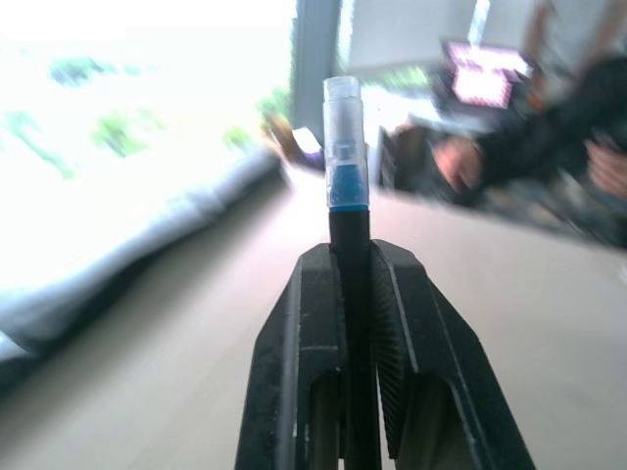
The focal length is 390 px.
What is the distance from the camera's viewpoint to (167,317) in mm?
364

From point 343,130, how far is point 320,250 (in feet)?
0.10

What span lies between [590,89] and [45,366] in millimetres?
1055

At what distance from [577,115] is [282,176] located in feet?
2.19

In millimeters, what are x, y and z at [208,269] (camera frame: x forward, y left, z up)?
(429, 118, -38)

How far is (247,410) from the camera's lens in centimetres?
5.7

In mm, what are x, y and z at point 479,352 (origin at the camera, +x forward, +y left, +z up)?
(62, -27, -19)

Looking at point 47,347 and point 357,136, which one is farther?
point 47,347

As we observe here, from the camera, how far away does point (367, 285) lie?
0.285 feet

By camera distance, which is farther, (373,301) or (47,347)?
(47,347)

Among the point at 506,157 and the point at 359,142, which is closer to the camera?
the point at 359,142

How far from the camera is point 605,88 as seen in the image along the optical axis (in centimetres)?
81.0

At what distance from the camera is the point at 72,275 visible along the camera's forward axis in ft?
1.15

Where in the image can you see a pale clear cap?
[346, 187]

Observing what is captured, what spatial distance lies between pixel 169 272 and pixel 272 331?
1.272 ft

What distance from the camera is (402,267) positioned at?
0.259 ft

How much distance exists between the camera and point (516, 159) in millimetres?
855

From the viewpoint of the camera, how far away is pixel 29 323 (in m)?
0.29
